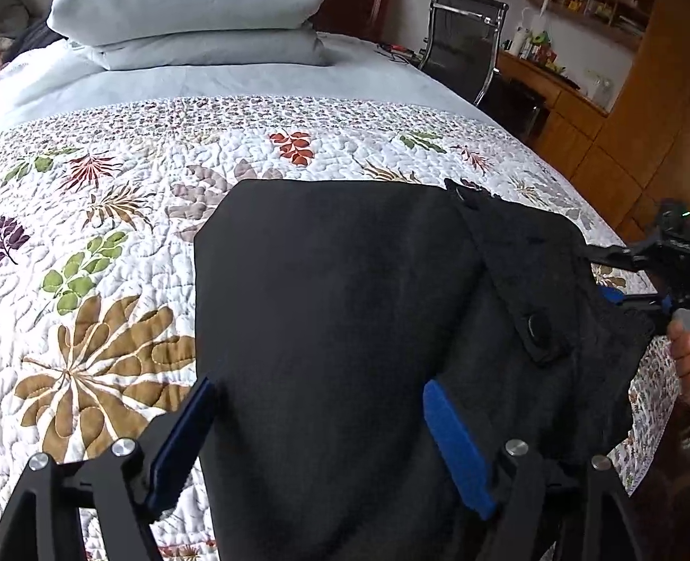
Prompt: depth of the black chair at x=466, y=41
Response: 113.1 cm from the camera.

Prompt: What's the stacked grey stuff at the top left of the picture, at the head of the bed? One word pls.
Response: Pillows

Prompt: Give me the range from the camera to the surface at x=69, y=333.
Response: I'd say 16.9 cm.

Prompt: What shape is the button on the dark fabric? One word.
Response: Round

Prompt: Would the surface at x=266, y=400 be more than 20 cm from the camera in this shot? Answer yes or no.
Response: no

Prompt: Camera-to-surface at x=103, y=338 range?
Response: It's 17.8 cm away.

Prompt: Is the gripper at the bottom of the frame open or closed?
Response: Open, jaws apart

